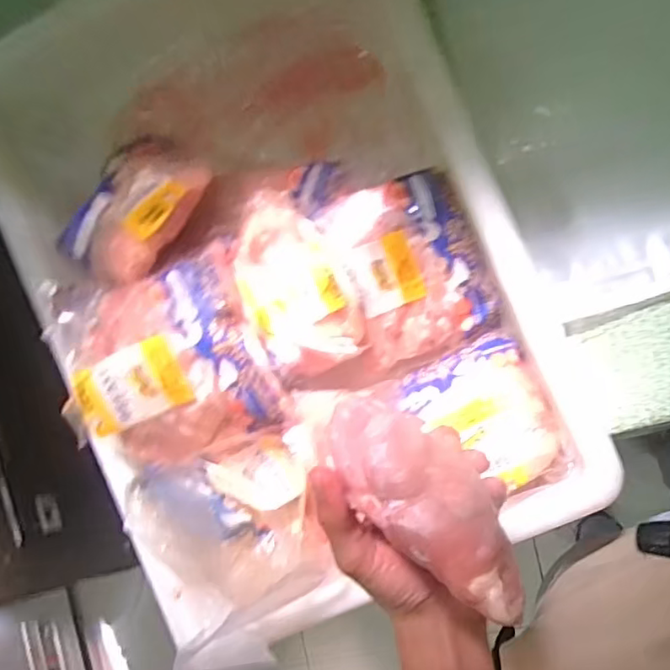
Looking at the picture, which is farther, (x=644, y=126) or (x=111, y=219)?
(x=111, y=219)

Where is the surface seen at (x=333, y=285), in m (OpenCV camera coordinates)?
(0.004, -0.034, 0.510)

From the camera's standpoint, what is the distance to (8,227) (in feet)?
2.107

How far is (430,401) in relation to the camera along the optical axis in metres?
0.510

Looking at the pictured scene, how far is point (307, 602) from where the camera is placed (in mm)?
494

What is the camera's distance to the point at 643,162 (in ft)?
1.746

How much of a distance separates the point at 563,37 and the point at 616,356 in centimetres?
29.2

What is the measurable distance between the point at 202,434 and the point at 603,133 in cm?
44.2

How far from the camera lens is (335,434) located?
0.339 meters

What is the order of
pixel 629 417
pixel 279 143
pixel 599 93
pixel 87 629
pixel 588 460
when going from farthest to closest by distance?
pixel 87 629, pixel 279 143, pixel 599 93, pixel 629 417, pixel 588 460

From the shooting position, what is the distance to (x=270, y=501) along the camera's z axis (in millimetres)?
506

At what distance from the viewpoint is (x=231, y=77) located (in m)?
0.679

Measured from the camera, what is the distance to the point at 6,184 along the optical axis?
65.6cm

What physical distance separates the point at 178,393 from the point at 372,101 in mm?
324

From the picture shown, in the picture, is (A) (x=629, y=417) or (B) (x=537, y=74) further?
(B) (x=537, y=74)

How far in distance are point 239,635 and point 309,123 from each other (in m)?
0.476

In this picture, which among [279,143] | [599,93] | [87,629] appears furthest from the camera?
[87,629]

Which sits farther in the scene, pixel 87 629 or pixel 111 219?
pixel 87 629

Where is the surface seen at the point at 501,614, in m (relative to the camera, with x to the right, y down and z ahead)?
(0.082, 0.139, 0.270)

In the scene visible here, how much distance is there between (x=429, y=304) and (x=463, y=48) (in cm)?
23.9

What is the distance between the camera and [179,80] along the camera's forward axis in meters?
0.686

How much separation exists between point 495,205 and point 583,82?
0.167 m

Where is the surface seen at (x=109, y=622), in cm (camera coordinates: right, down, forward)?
(-54.4, 72.1, 152.3)
